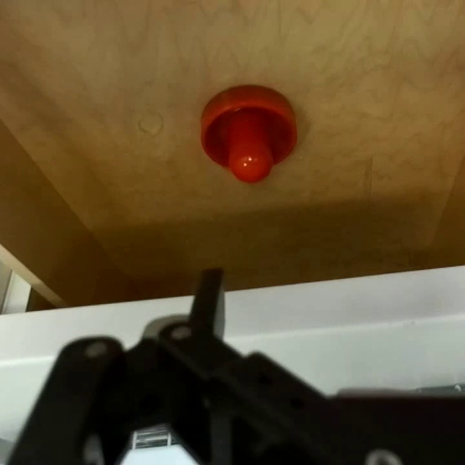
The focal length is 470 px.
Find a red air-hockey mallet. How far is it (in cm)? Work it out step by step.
Position in the image: (249, 133)
Endpoints: (215, 162), (282, 94)
Apparent size = √((282 − 215)² + (162 − 94)²) = 95 px
Physical size ≈ 7.5 cm
Distance = focal length × physical size ÷ apparent size = 470 × 7.5 ÷ 95 = 37.1 cm
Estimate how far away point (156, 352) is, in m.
0.11
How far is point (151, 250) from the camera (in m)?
0.53
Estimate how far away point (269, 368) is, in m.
0.10
